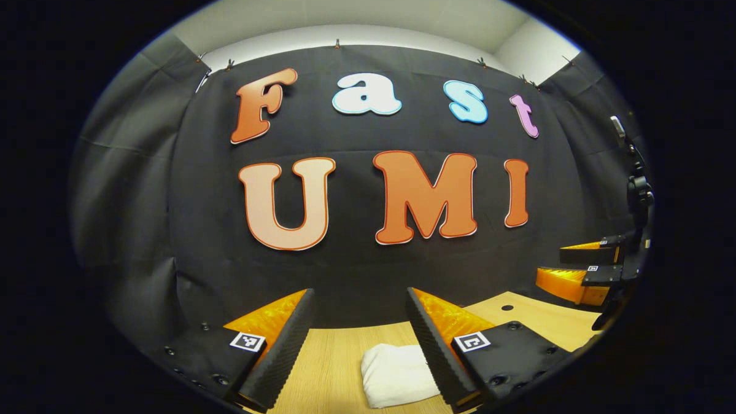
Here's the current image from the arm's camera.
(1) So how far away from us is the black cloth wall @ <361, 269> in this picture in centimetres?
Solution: 40.3
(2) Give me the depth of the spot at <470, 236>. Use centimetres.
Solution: 41.4
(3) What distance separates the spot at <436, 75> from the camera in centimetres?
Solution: 38.9
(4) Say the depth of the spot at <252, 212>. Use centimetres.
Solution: 38.4
